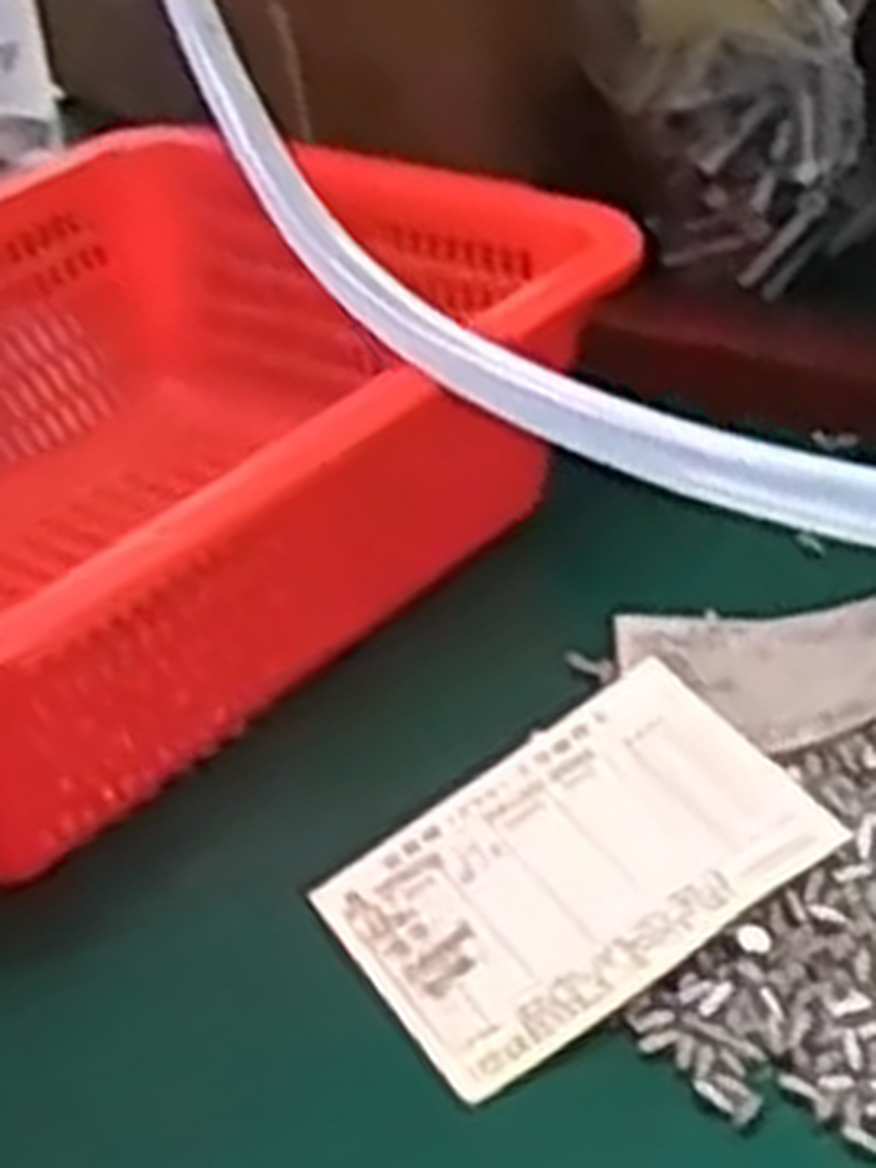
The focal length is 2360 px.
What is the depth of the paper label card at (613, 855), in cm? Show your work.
Edges: (390, 1012), (757, 745)
True span ≈ 11.1 cm
Apparent span = √((757 - 390)² + (1012 - 745)²) = 454 px
Depth = focal length · true span / apparent span = 2360 · 11.1 / 454 = 57.7 cm
